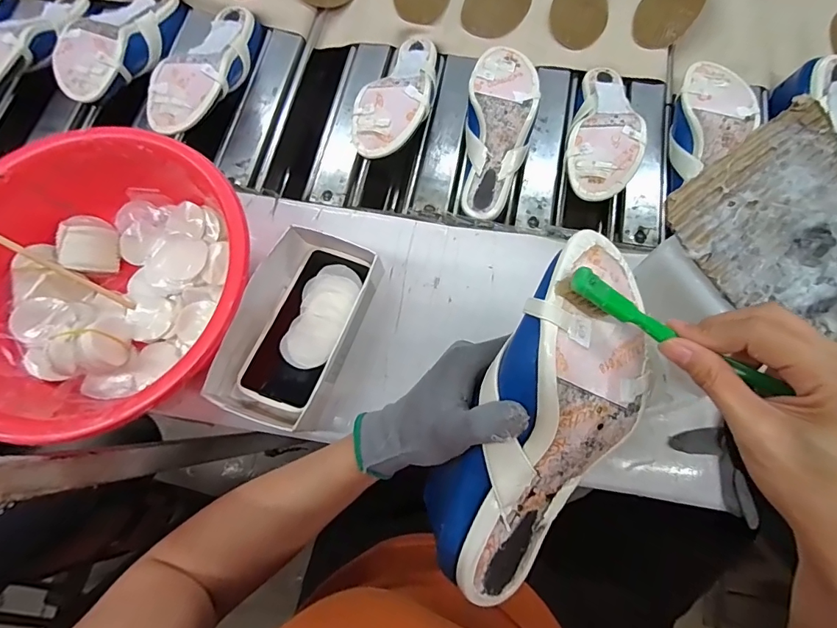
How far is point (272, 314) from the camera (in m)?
0.430
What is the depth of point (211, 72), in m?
0.564
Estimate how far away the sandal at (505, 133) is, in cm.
56.0
